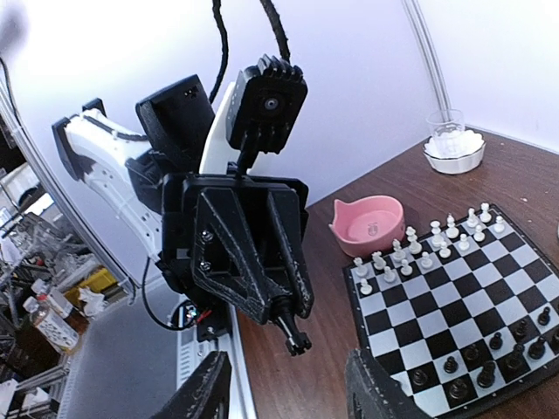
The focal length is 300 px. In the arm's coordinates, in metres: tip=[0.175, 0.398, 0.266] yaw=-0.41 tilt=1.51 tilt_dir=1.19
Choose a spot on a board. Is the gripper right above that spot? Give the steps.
Board: pixel (420, 319)
Going straight down, the gripper lands: below the picture
Offset right in the picture ≈ 0.072 m
Offset up in the picture ≈ 0.164 m
Picture right, in the arm's axes = (cos(yaw), sin(yaw)) = (cos(-0.41), sin(-0.41)) = (0.917, -0.399)
Picture up, in the arm's axes = (-sin(yaw), cos(yaw)) = (0.399, 0.917)
Move = offset right · picture right + offset up · picture up = 0.072 · (0.917, -0.399) + 0.164 · (0.399, 0.917) = (0.131, 0.122) m
New position = tip + move = (0.175, 0.398) + (0.131, 0.122) = (0.306, 0.520) m
Distance to move = √(0.131² + 0.122²) = 0.179 m
Lined up (within 0.02 m)? 0.179 ≥ 0.02, so no
